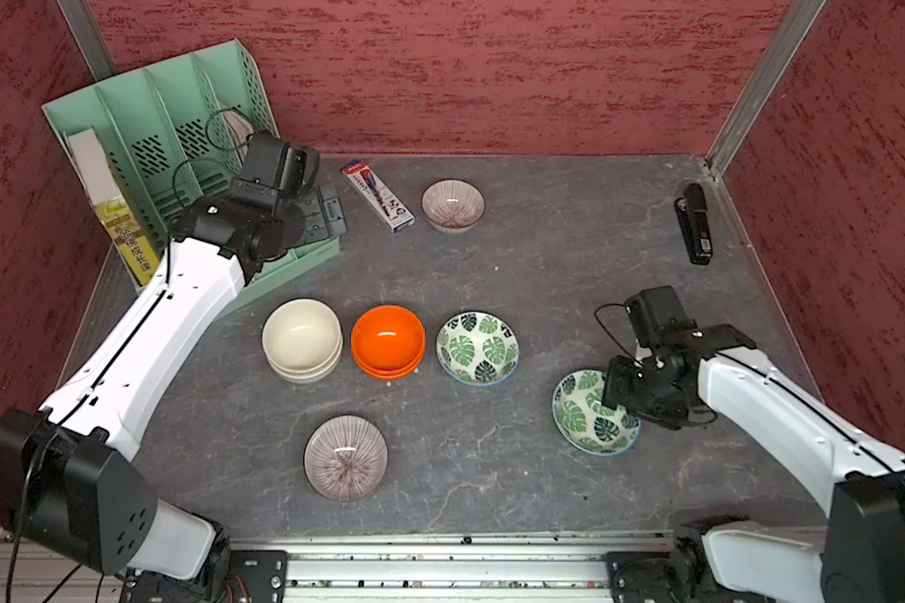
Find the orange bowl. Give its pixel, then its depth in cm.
(387, 343), 92.8 cm
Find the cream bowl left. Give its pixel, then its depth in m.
(303, 337), 0.927 m
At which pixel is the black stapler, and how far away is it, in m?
(691, 211), 1.133 m
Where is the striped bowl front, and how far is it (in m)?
(346, 457), 0.843 m
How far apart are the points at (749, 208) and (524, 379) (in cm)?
61.1
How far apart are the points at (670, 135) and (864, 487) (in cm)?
90.4
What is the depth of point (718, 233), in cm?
112.5
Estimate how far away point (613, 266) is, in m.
1.08
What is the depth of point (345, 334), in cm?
91.8
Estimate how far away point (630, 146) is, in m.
1.26
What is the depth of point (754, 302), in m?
1.03
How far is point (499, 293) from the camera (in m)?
1.03
